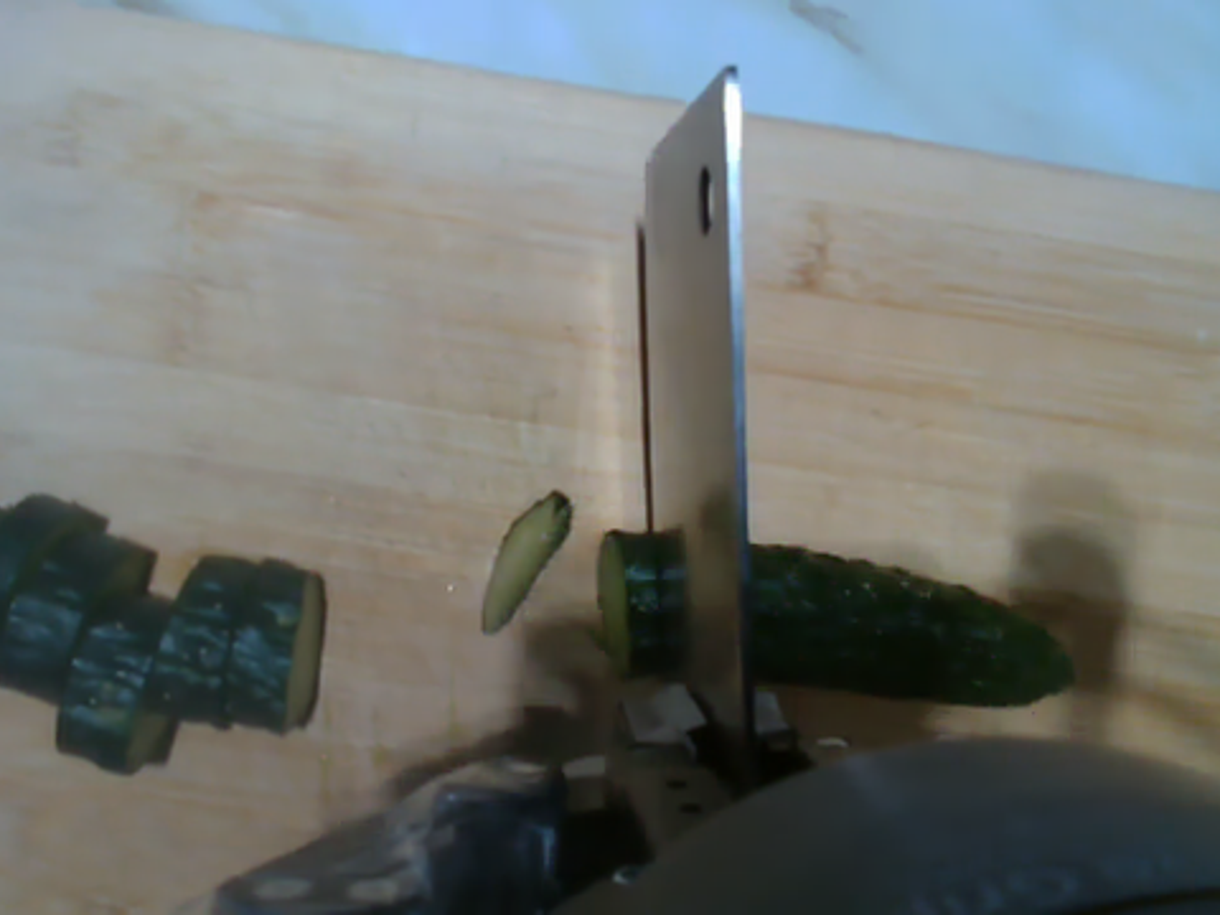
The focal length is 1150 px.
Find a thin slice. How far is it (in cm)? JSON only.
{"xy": [524, 560], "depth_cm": 26.3}
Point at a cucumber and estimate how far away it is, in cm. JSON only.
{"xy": [867, 623], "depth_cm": 22.5}
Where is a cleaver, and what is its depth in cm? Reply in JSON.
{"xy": [690, 382], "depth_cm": 17.7}
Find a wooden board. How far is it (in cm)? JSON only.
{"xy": [303, 280], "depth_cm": 26.4}
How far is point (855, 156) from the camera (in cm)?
26.6
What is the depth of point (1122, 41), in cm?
28.5
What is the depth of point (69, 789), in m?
0.264
